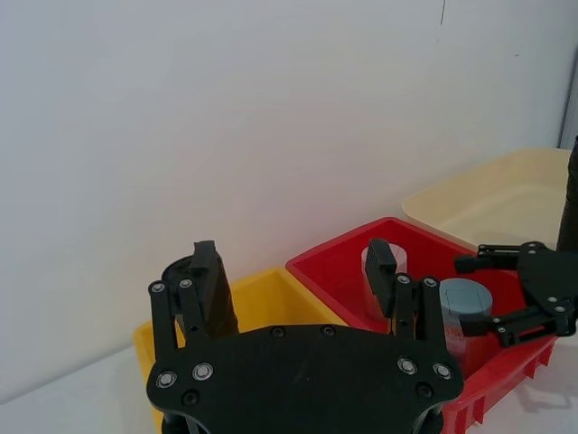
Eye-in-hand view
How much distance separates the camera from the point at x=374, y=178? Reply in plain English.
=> Measured from the camera, the point at x=374, y=178 is 55.3cm away.
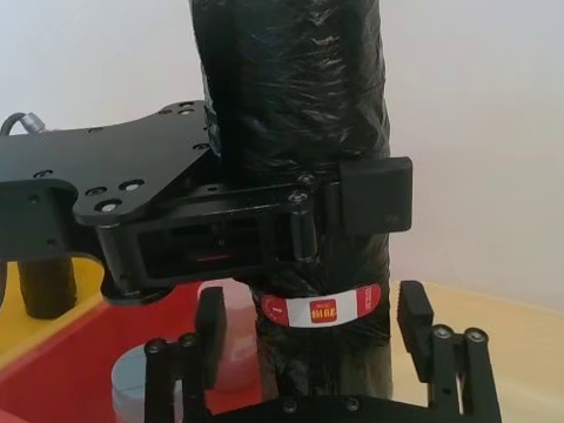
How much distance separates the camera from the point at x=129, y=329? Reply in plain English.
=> Measured from the camera, the point at x=129, y=329 is 38.8cm away.
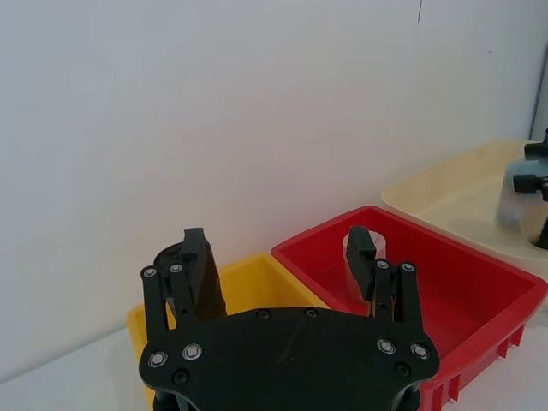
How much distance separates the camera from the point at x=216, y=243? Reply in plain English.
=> Measured from the camera, the point at x=216, y=243 is 46.3cm away.
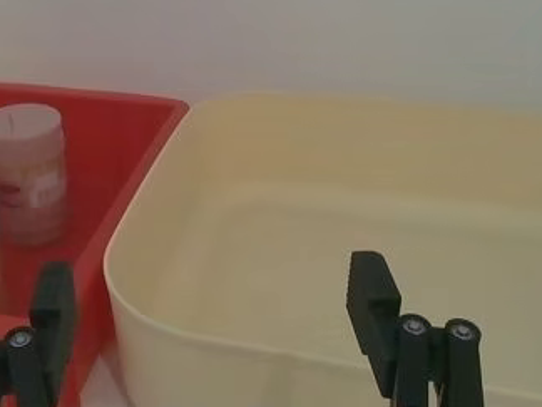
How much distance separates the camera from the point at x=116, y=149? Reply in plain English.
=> Measured from the camera, the point at x=116, y=149 is 45.6cm away.
